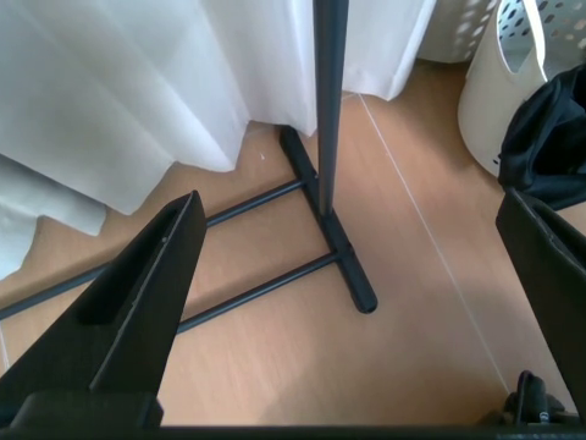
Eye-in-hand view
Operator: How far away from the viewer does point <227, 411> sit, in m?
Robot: Estimated at 0.740 meters.
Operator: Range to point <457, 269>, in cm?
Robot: 76.9 centimeters from the camera.
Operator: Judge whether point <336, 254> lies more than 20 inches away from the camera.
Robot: yes
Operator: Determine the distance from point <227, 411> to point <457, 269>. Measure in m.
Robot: Roughly 0.509 meters.
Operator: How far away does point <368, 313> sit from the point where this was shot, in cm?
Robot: Roughly 76.2 centimeters from the viewpoint.
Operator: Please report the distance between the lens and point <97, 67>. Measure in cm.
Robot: Depth: 50.4 centimeters.
